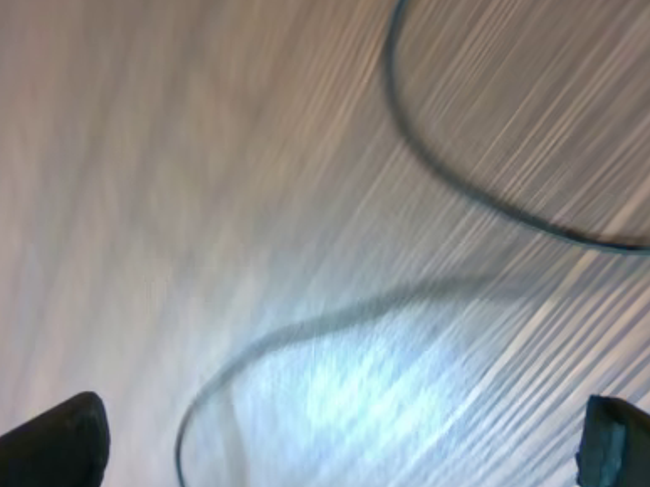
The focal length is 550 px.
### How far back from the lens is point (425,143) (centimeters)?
23.9 centimeters.

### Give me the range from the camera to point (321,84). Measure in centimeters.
26.2 centimeters.

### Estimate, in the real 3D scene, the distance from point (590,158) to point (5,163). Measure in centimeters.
40.7 centimeters.

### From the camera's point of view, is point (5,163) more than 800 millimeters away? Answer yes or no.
No.

